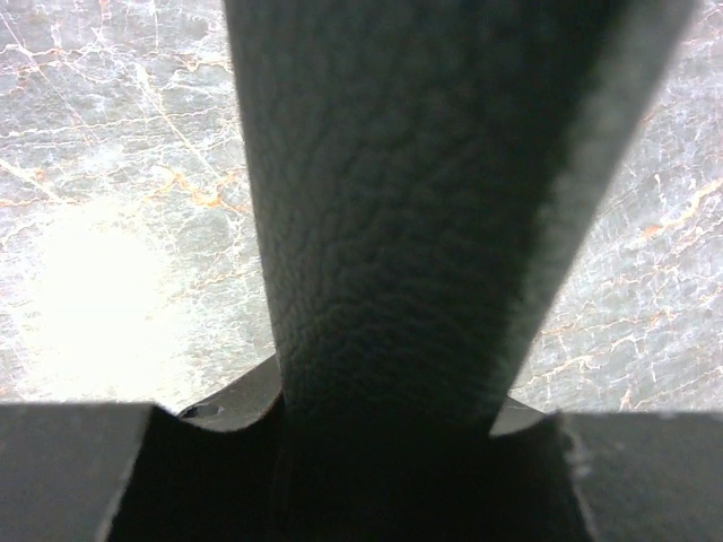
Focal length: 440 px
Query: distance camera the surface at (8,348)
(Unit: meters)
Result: 0.258 m or so.
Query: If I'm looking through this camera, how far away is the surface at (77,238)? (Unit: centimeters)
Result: Looks like 26.2 cm.
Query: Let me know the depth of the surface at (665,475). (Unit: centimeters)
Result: I'd say 3.1 cm.
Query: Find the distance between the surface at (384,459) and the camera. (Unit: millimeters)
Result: About 73 mm.
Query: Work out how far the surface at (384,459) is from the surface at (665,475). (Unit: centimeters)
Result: Straight line: 4.8 cm.
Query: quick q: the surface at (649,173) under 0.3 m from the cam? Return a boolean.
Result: false
